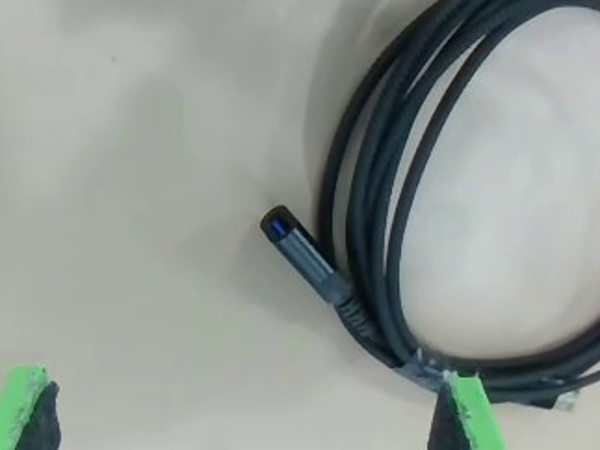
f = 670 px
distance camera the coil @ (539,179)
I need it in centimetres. Approx. 22.9 cm.
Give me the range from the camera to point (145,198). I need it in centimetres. Approx. 19.5 cm.
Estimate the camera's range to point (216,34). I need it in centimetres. Approx. 18.3 cm.
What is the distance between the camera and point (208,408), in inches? Approx. 9.0 in.
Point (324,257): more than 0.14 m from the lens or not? Yep.
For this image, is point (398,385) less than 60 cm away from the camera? Yep.
